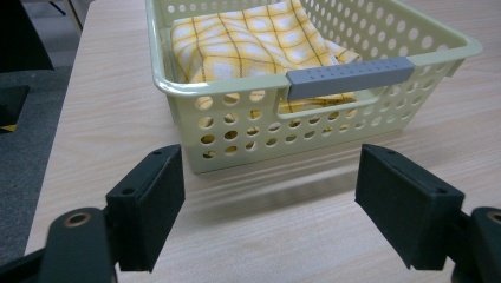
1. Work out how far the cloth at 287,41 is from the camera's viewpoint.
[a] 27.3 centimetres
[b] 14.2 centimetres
[a] 27.3 centimetres
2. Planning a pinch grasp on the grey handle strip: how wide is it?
1.4 centimetres
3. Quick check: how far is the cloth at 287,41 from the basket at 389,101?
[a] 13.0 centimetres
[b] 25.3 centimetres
[a] 13.0 centimetres
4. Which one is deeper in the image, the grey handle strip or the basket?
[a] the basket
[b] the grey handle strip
[a] the basket
